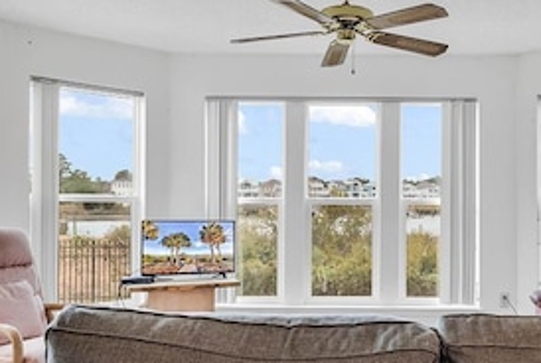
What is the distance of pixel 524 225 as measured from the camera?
5.20 m

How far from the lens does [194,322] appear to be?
4.72 feet

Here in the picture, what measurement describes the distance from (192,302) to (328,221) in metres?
1.43

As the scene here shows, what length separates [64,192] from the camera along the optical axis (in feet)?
16.9

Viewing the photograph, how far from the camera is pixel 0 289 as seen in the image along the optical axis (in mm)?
3613

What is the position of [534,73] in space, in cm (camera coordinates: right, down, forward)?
(218, -89, 518)

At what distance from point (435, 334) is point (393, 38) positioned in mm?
2348

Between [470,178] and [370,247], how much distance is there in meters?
1.05

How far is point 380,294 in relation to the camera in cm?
551

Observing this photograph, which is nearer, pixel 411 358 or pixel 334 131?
pixel 411 358

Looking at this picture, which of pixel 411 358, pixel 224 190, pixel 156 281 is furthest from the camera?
pixel 224 190

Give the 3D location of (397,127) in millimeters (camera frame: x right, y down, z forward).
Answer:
(1111, -465, 5519)

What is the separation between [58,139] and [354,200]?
7.93 ft

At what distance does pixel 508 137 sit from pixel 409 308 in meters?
1.68

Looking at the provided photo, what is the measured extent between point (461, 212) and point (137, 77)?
9.60 ft

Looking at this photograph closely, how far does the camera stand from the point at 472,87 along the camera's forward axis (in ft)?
17.6

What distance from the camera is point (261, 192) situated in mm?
5651

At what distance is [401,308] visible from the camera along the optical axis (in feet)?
17.8

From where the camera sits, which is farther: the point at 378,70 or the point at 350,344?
the point at 378,70

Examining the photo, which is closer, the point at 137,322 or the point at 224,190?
the point at 137,322

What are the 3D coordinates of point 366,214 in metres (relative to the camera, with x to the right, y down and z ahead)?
(0.84, 0.29, 5.56)

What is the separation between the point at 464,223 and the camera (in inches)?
213

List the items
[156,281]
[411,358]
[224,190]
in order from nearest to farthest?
[411,358] → [156,281] → [224,190]
